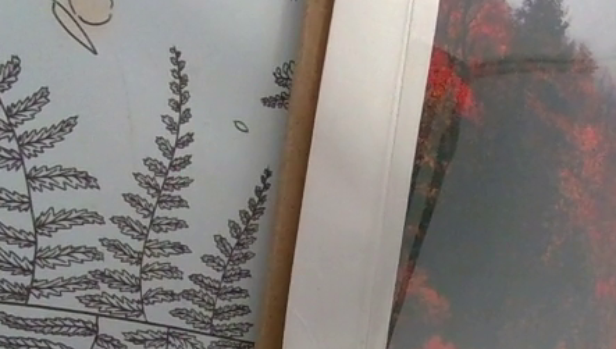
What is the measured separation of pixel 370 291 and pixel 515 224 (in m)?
0.046

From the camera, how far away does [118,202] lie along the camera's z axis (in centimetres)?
10.3

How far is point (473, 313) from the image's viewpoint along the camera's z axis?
5.75 inches

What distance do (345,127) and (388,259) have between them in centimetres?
3.1

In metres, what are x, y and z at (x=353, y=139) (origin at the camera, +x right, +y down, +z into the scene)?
(0.009, -0.007, 0.125)

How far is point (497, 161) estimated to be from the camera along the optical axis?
0.147 m

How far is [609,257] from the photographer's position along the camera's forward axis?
0.173m

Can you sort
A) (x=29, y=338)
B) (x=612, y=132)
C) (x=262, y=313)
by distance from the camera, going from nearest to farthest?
1. (x=29, y=338)
2. (x=262, y=313)
3. (x=612, y=132)

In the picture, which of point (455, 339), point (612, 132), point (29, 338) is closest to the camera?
point (29, 338)

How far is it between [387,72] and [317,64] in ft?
0.053

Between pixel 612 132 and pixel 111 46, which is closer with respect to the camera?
pixel 111 46

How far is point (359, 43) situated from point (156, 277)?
61 mm

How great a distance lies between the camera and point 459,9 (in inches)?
5.41

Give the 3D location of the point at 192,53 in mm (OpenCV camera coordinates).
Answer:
(-21, -21, 109)

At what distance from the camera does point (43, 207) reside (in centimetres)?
9.7

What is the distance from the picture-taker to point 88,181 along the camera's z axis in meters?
0.100

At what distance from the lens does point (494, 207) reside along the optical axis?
14.8cm

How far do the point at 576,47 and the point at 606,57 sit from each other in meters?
0.013

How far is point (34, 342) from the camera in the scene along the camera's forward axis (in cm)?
9.6

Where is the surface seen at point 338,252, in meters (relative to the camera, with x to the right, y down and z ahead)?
(0.006, 0.016, 0.124)

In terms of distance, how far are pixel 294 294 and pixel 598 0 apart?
113 mm

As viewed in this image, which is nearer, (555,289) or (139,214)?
(139,214)

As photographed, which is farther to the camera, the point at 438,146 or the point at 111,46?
the point at 438,146
